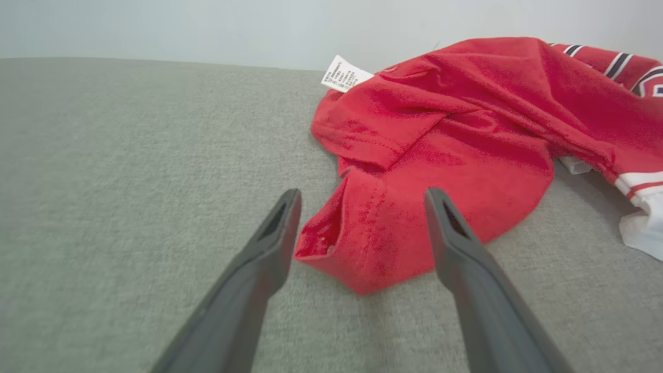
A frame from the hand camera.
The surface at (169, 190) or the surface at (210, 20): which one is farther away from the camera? The surface at (210, 20).
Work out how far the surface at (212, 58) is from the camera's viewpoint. Approx. 46.8 cm.
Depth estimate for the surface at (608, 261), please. Approx. 15.8 cm.
